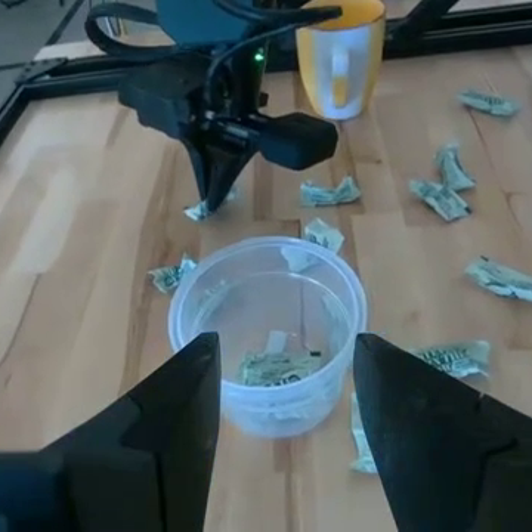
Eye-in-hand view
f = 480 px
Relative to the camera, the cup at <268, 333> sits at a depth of 34.5 centimetres.
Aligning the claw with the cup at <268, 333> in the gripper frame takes 0.6 centimetres right and 10.4 centimetres down.
